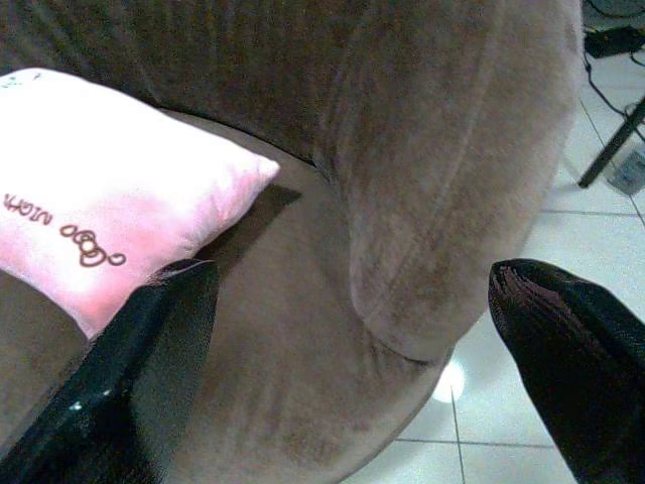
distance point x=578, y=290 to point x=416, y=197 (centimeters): 23.3
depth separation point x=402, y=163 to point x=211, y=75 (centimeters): 23.8
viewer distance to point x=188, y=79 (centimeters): 57.4
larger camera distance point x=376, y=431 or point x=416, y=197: point x=376, y=431
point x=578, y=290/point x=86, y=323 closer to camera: point x=578, y=290
